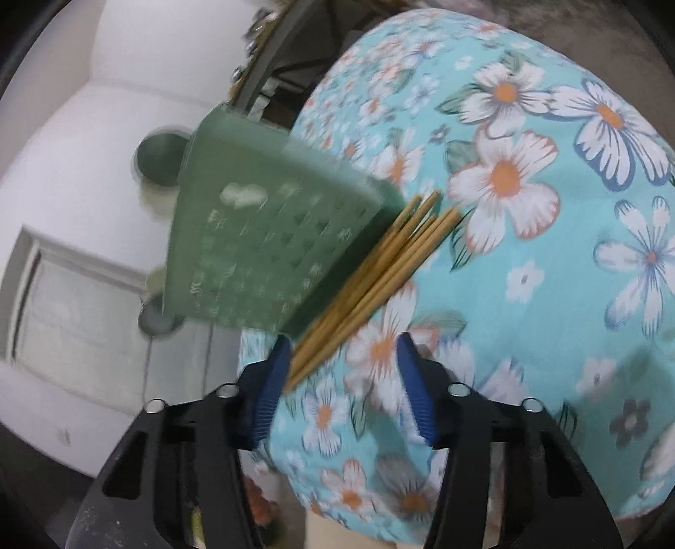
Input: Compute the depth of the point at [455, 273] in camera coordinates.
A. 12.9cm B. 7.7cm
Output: A. 12.9cm
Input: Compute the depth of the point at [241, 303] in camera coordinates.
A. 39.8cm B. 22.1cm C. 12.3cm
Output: B. 22.1cm
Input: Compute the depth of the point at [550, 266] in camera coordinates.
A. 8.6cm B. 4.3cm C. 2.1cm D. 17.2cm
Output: A. 8.6cm
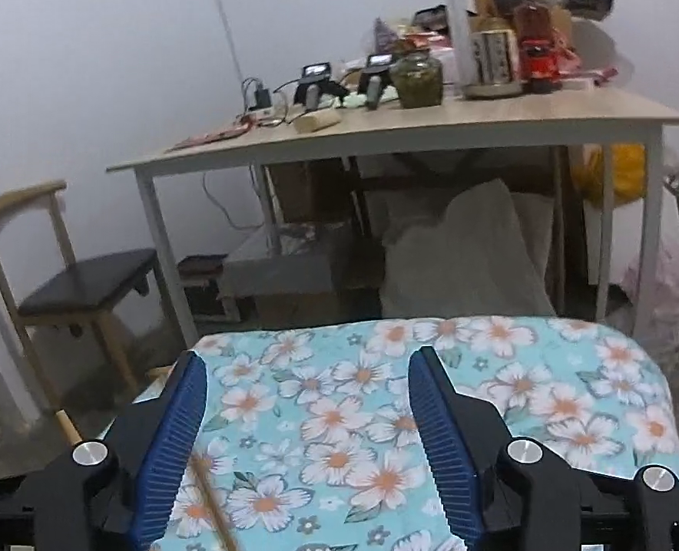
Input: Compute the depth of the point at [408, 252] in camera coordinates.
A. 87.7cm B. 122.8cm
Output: B. 122.8cm
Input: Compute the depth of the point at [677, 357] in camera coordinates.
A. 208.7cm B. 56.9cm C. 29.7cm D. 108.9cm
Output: D. 108.9cm
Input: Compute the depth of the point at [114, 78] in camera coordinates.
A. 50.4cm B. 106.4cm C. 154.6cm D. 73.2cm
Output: C. 154.6cm
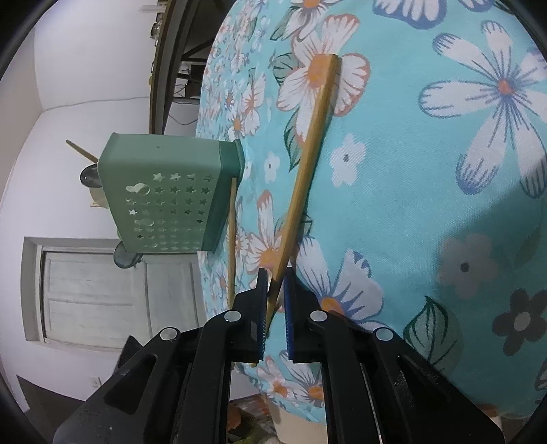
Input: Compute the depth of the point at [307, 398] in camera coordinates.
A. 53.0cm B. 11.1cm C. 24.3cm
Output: B. 11.1cm
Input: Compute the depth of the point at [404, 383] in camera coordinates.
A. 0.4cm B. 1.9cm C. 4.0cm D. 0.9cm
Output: C. 4.0cm
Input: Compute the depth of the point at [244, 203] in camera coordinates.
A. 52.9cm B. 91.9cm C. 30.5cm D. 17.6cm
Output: D. 17.6cm
